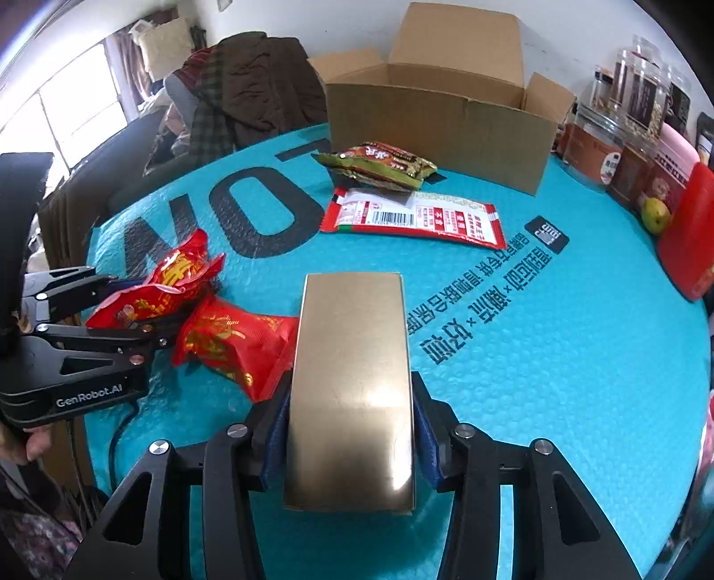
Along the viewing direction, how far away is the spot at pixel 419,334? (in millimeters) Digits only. 147
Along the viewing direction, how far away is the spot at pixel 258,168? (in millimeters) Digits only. 274
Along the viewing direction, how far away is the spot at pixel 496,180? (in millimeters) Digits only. 231
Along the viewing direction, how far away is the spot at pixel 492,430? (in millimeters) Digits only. 112
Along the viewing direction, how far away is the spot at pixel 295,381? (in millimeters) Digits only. 98
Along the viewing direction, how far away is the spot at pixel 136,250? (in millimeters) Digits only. 206
